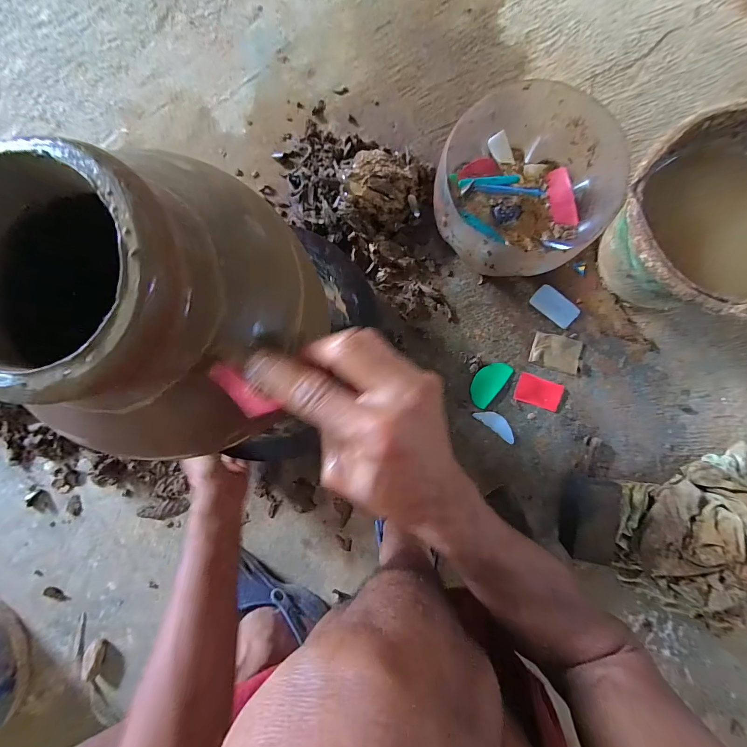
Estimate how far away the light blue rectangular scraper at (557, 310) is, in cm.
56.2
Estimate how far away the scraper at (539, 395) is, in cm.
56.1
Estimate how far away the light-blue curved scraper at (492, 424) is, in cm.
56.5
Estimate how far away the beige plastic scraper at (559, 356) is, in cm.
56.0
